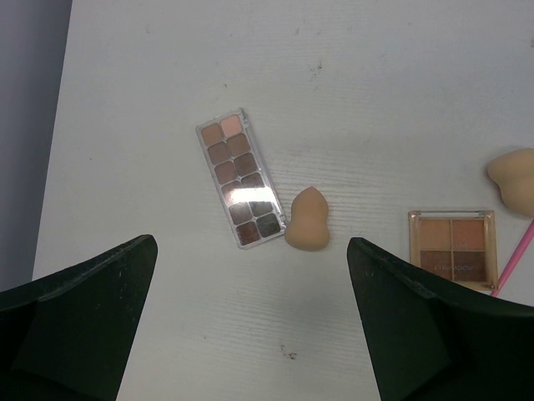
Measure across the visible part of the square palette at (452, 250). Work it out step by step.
True span ≈ 7.0 cm
Opposite edges: (410, 251), (497, 250)
Span in pixels = √((497 - 410)² + (251 - 250)²) = 87 px
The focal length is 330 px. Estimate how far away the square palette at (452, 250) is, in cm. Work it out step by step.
Distance from the camera = focal length × true span / span in pixels = 330 × 7.0 / 87 = 26.6 cm
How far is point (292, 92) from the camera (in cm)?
31.7
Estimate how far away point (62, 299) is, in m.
0.081
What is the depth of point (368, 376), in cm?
28.2
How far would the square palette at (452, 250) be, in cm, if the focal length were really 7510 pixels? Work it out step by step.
Distance from the camera = focal length × true span / span in pixels = 7510 × 7.0 / 87 = 604.3 cm
